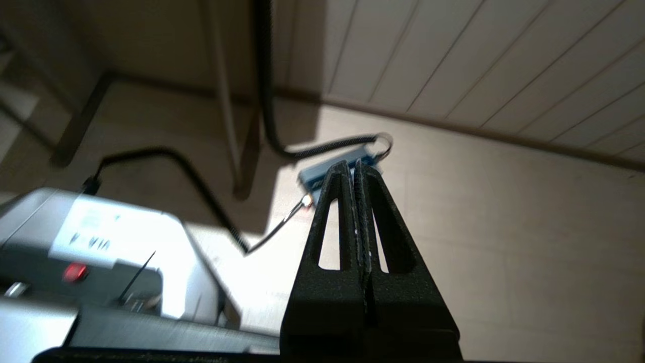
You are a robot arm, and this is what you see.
How far away from the viewer does the surface at <263, 208> sit? Use a full sentence.

The estimated depth of the surface at <263, 208> from the camera is 883 millimeters.

Camera distance of the surface at <416, 104>? Use a full sentence.

From the look of it, the surface at <416, 104> is 987 millimeters from the camera.

Tell me the distance from the viewpoint to the surface at <580, 312>. Use a full sentence.

Along the camera's viewing axis, the surface at <580, 312> is 903 millimeters out.

How much is the distance from the surface at <416, 176> to the surface at <263, 208>? Use a full sentence.

The distance separating the surface at <416, 176> and the surface at <263, 208> is roughly 465 millimeters.

From where this photo was taken, how far away is the surface at <603, 98>? Use a full sentence.

The depth of the surface at <603, 98> is 848 millimeters.

Need depth of the surface at <304, 70> from the camera. Use a full sentence.

The distance from the camera to the surface at <304, 70> is 909 millimeters.

Looking at this photo, what's the depth of the surface at <416, 176>? Use a full sentence.

From the look of it, the surface at <416, 176> is 986 millimeters from the camera.

